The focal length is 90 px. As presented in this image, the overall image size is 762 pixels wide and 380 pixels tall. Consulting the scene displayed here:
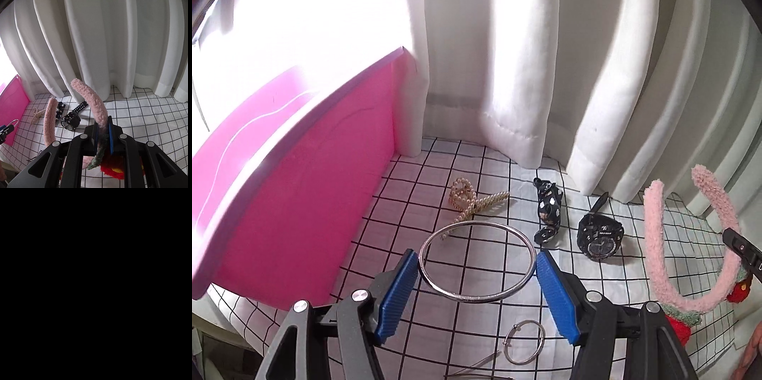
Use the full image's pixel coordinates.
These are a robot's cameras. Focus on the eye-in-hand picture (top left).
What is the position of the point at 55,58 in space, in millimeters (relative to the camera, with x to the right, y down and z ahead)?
(-111, -102, 222)

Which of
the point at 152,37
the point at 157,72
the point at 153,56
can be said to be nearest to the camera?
the point at 152,37

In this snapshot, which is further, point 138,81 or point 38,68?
point 138,81

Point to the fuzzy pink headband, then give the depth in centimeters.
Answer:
[96,105], 11.0 centimeters

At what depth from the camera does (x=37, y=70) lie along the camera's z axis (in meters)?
0.288

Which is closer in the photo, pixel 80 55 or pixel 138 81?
pixel 80 55

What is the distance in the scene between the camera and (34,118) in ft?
1.030

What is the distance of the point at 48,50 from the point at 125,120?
379 mm

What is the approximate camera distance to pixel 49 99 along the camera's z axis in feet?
1.358

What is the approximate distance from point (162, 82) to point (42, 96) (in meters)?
0.581

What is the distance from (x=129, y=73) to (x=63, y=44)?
8.87 inches

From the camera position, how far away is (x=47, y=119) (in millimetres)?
109

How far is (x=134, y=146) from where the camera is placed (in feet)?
0.188

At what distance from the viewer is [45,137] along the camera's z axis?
0.333 feet

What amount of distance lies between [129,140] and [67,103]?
1.109 ft

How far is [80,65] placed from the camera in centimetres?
24.4

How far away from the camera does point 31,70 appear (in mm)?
376

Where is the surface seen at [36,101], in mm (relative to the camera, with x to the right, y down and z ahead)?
(-322, 35, 424)
